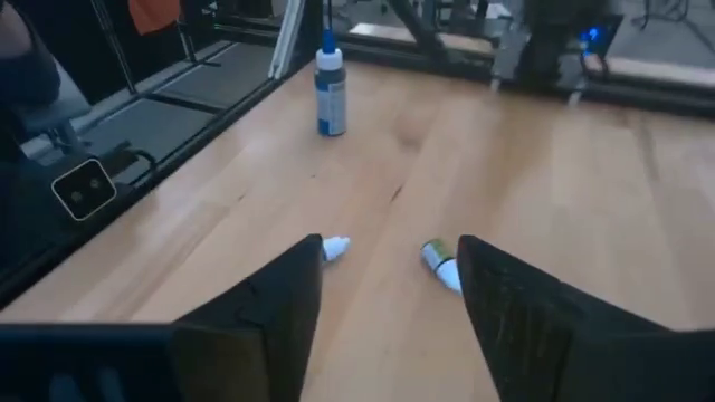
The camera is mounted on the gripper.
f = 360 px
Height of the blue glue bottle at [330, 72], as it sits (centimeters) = 9.2
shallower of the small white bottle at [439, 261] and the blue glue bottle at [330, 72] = small white bottle
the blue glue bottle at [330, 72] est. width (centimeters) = 3.3
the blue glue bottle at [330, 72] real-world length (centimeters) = 11.3
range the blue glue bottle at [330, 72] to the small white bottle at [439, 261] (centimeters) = 22.9
